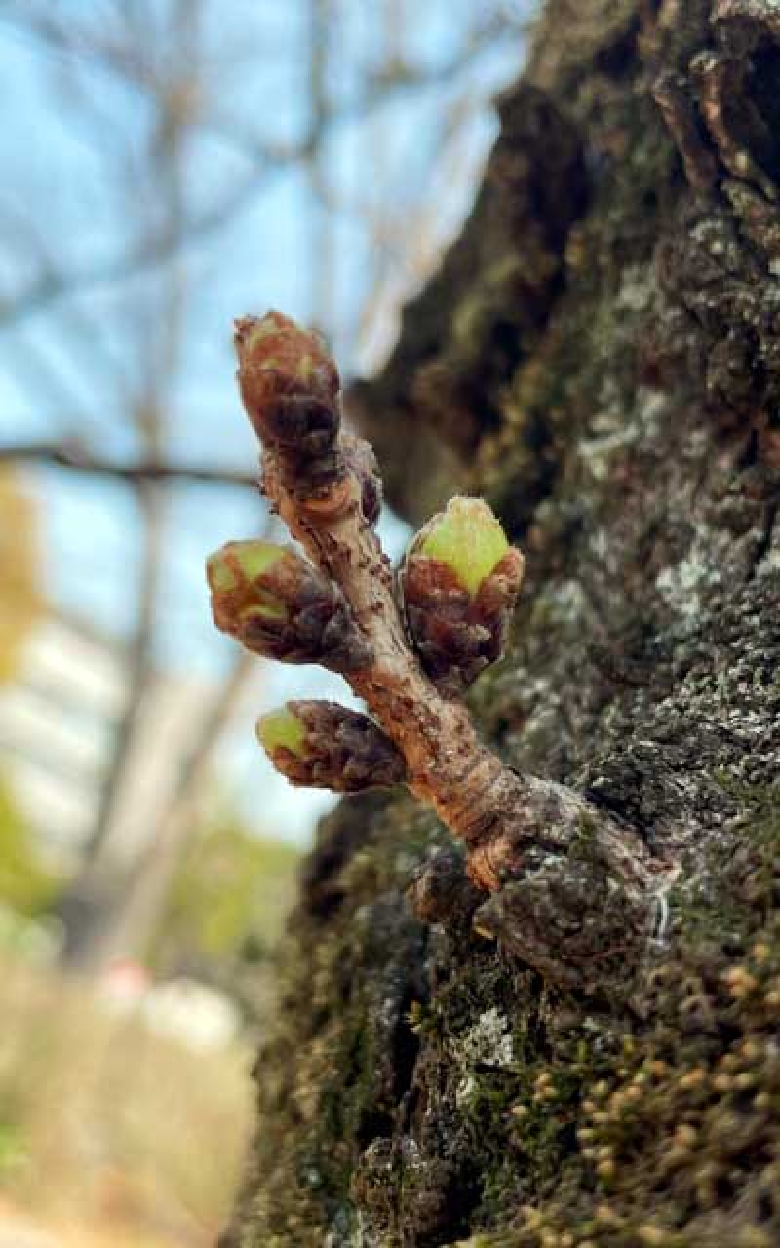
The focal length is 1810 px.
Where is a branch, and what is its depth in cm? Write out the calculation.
Pixel: (426, 669)
Opposite edges: (238, 324), (595, 956)
Apparent size = sqrt((595 - 238)^2 + (956 - 324)^2) = 726 px
Real size: about 3.2 cm
Distance = focal length * real size / apparent size = 1810 * 3.2 / 726 = 8.0 cm
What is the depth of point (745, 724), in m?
0.084
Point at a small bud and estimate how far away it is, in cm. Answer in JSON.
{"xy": [461, 593], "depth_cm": 7.9}
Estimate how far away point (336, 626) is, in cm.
7.7
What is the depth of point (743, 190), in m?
0.095
